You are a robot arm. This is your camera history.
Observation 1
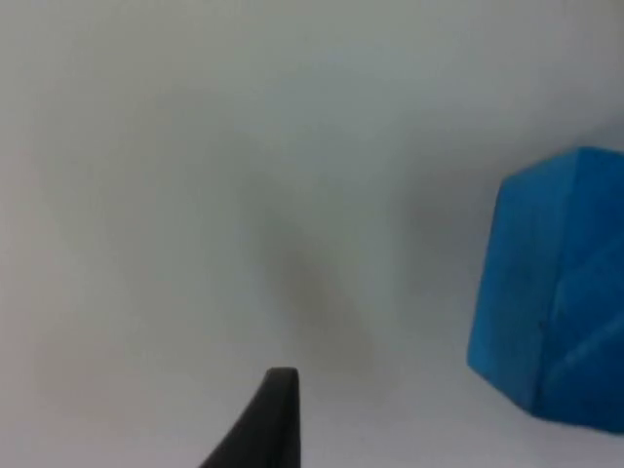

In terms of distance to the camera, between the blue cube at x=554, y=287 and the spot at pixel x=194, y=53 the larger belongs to the spot at pixel x=194, y=53.
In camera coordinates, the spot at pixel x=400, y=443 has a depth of 0.155 m.
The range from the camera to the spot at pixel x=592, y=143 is 0.157 m.
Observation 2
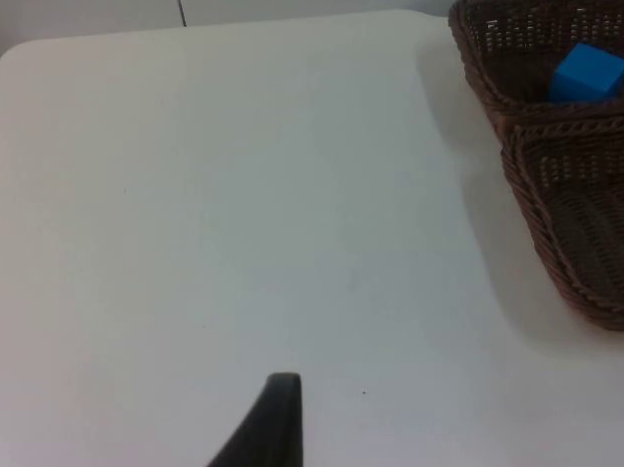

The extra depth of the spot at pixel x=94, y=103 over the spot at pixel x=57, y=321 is 0.181 m.
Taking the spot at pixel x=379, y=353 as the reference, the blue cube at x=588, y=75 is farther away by 0.098 m.
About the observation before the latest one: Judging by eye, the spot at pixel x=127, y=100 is 0.161 m from the camera.
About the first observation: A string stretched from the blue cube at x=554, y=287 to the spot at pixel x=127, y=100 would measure 0.117 m.
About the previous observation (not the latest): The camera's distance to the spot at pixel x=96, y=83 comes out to 0.162 m.
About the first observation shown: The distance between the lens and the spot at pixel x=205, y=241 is 0.159 m.
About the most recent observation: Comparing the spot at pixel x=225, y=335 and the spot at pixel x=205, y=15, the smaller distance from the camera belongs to the spot at pixel x=225, y=335.
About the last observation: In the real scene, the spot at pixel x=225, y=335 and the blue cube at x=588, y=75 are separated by 0.384 m, point to point.
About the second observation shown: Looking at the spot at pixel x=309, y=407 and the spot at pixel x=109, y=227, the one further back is the spot at pixel x=109, y=227.
